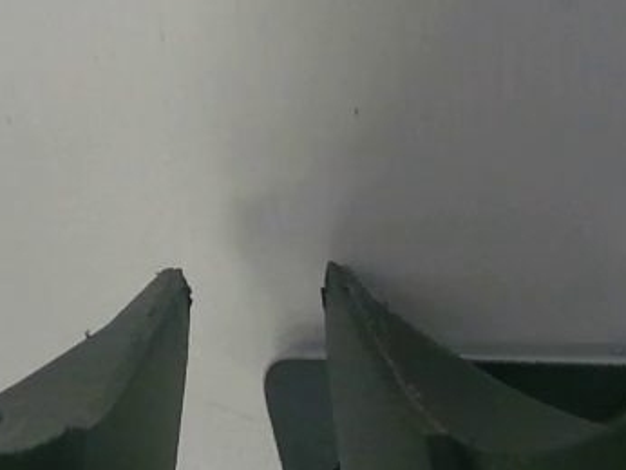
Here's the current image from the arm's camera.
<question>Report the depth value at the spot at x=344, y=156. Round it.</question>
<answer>14 centimeters</answer>
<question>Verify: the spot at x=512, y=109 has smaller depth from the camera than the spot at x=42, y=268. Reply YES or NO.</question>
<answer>YES</answer>
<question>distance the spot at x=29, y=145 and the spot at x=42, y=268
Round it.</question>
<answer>4 centimeters</answer>
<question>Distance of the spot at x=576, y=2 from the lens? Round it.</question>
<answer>11 centimeters</answer>
